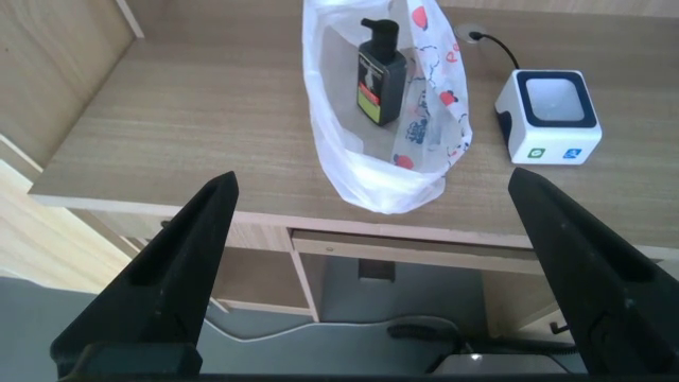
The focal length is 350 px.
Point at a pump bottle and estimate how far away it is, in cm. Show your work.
Position in the image: (379, 80)
Edge pixels: (357, 71), (405, 73)
Size in the image = √((405 − 357)² + (73 − 71)²) = 48 px
True size ≈ 6.3 cm
Depth = focal length × true size ÷ size in the image = 350 × 6.3 ÷ 48 = 45.9 cm
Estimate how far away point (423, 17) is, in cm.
46.6
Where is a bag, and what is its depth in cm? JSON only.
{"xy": [329, 138], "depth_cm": 35.8}
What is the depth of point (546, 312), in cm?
73.8
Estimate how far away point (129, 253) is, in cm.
67.9
